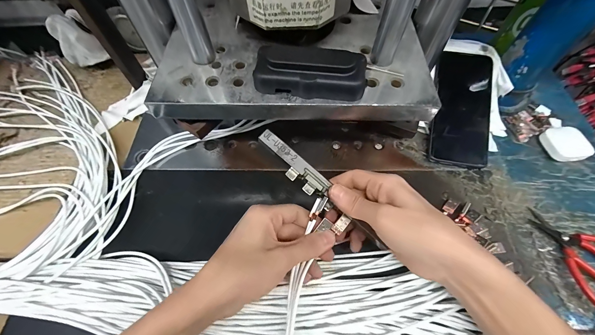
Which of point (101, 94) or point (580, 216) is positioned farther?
point (101, 94)

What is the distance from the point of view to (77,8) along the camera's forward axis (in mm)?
277

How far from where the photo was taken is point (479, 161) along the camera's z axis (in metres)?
0.339

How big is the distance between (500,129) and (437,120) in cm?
10.7

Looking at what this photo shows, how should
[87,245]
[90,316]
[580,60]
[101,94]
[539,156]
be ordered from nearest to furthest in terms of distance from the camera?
[90,316] < [87,245] < [539,156] < [101,94] < [580,60]

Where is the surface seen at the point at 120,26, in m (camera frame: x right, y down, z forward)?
(-0.302, -0.241, 0.433)

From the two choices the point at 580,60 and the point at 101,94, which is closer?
the point at 101,94

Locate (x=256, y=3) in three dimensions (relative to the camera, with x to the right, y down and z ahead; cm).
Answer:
(-3.7, -14.6, 22.7)

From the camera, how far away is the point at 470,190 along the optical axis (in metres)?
0.329

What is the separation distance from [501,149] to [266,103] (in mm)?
339

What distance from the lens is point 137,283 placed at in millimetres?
254

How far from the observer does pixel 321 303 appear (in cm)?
24.4

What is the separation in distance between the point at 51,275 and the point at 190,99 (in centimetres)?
21.9

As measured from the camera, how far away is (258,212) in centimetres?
23.9

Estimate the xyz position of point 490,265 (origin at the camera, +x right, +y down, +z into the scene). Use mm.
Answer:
(148, 75, 194)

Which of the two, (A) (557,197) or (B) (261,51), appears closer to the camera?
(B) (261,51)

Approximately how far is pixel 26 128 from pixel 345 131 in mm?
526

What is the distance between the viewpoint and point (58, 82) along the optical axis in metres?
0.449

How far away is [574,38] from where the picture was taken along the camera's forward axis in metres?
0.295

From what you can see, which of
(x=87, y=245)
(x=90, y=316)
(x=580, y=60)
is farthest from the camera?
(x=580, y=60)

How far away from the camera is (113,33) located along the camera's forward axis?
33.0 centimetres

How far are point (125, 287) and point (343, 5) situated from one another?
1.139 ft

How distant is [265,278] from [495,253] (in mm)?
265
